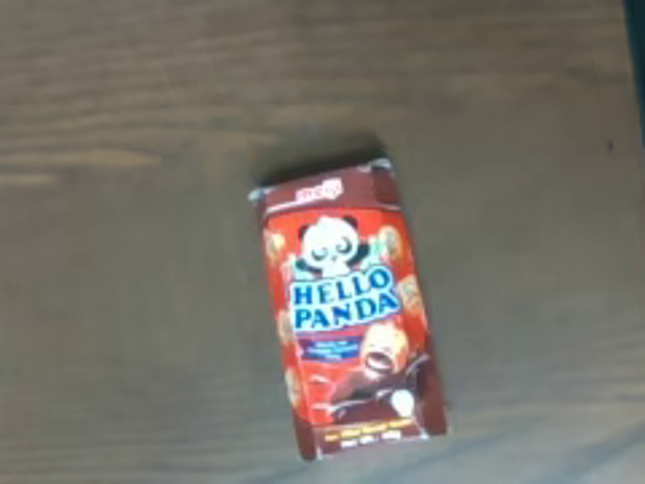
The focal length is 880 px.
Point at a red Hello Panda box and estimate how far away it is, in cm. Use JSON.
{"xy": [348, 307], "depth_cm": 44.5}
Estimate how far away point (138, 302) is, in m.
0.500
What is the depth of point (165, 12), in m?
0.529
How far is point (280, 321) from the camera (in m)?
0.460
